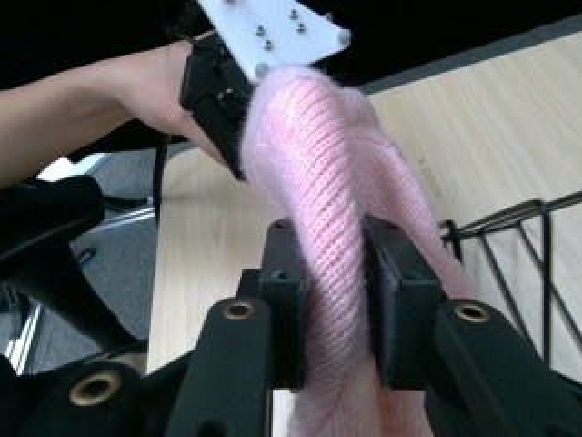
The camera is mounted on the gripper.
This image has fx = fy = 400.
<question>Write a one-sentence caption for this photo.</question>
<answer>A black gripper holds a soft pink knitted item above a light wooden table.</answer>
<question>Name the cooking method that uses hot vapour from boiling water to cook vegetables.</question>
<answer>steaming</answer>
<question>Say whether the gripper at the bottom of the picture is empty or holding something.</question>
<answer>It is holding something between its jaws.</answer>
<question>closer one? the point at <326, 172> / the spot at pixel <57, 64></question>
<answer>the point at <326, 172></answer>
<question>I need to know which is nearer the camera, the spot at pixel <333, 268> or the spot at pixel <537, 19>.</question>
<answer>the spot at pixel <333, 268></answer>
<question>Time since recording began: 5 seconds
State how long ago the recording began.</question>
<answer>5 seconds</answer>
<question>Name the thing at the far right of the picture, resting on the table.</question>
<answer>a black wire basket or rack</answer>
